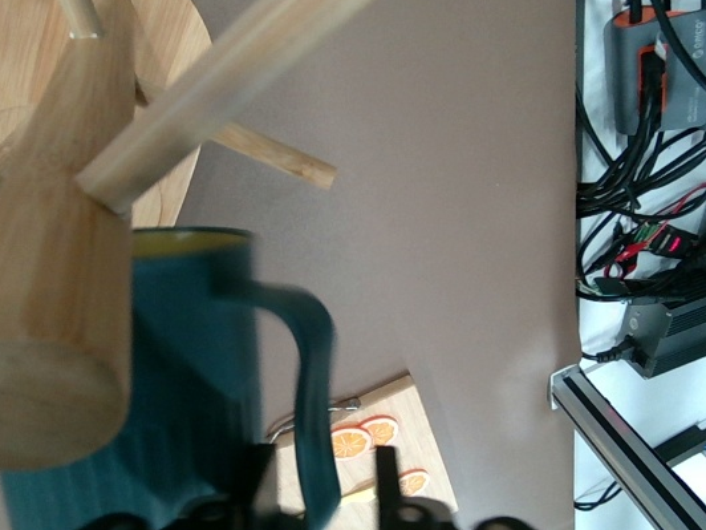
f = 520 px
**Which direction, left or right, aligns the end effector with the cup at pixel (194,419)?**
left

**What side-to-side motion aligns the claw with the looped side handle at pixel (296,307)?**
left by 0.5cm

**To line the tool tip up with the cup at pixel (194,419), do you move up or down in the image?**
up

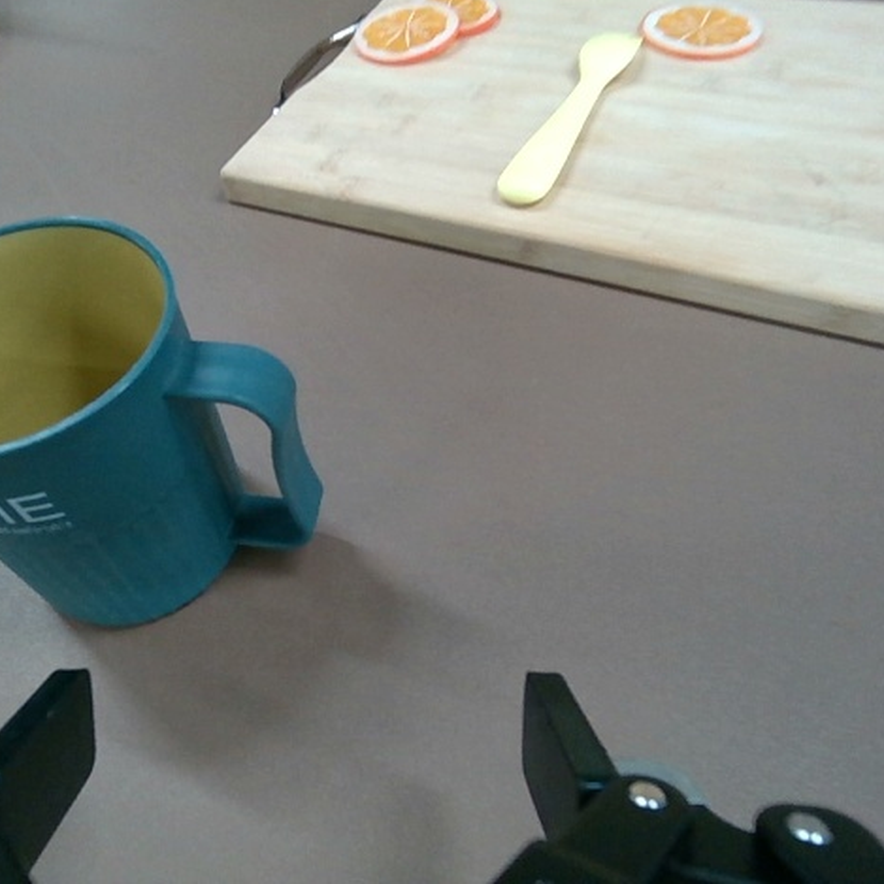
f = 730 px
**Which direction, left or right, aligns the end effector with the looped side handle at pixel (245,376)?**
left

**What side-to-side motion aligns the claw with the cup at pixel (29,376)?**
left by 9.4cm

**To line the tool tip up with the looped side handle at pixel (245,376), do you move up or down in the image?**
up

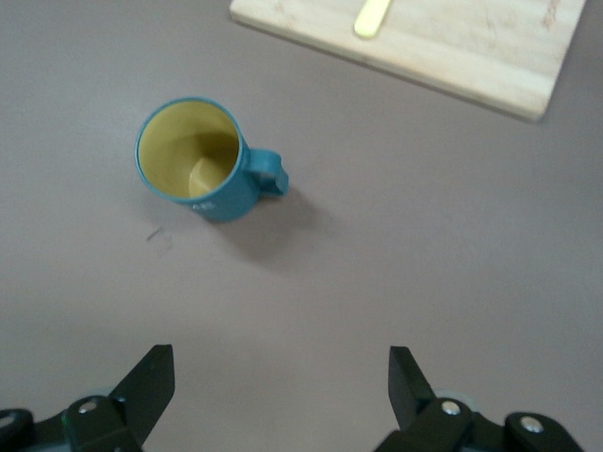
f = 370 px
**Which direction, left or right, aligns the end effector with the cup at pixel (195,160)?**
left

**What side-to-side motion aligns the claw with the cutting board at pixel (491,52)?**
right by 19.0cm

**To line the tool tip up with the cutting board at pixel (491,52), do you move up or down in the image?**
up

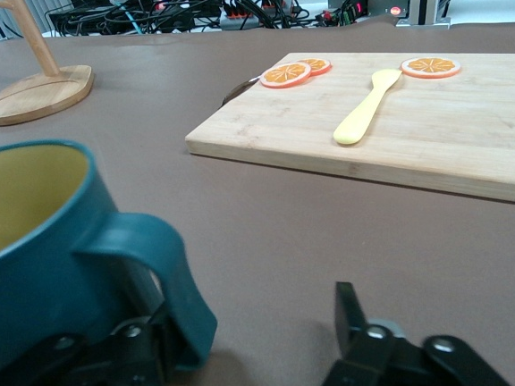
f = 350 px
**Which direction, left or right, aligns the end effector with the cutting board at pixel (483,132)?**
right

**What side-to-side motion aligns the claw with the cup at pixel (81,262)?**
left by 5.3cm

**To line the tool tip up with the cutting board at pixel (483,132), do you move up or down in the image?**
up

